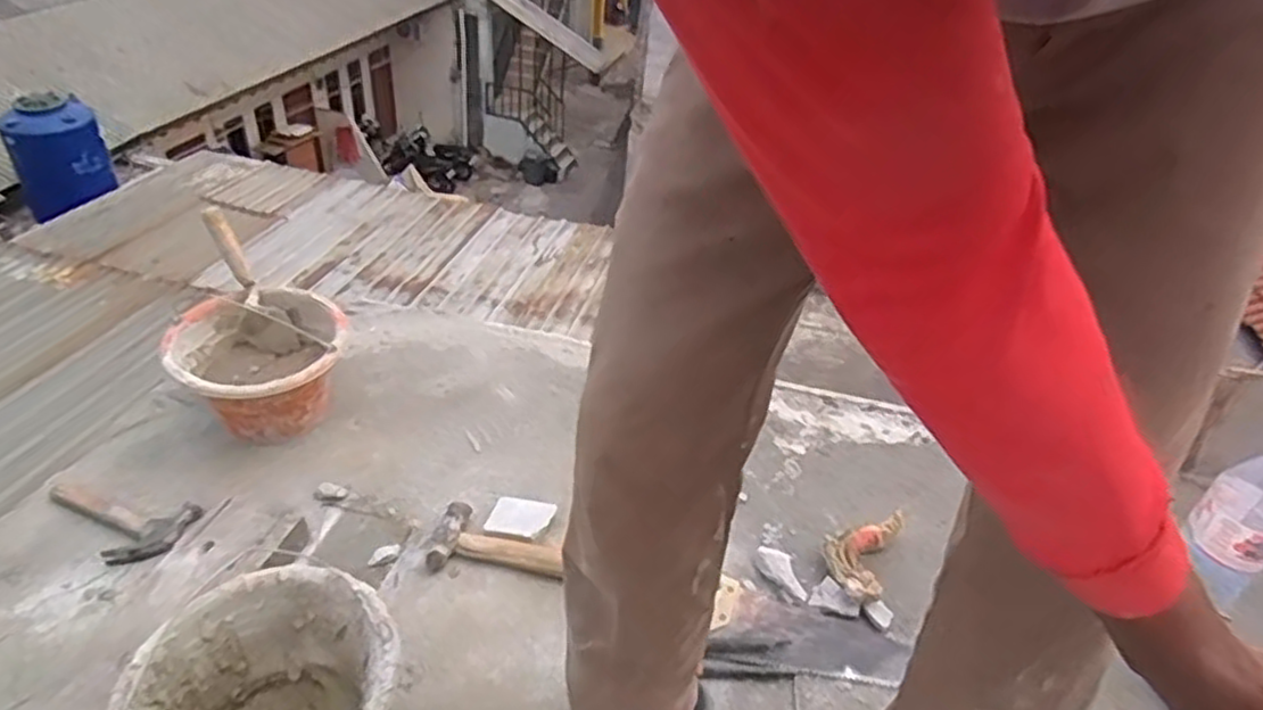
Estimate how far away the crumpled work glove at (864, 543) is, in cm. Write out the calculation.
Endpoints: (900, 509), (860, 602)
Physical span ≈ 14.5 cm
Span in the image = sqrt((900 - 860)^2 + (602 - 509)^2) = 101 px
Focal length ≈ 780 px
Depth = focal length * physical span / span in the image = 780 * 14.5 / 101 = 112.0 cm
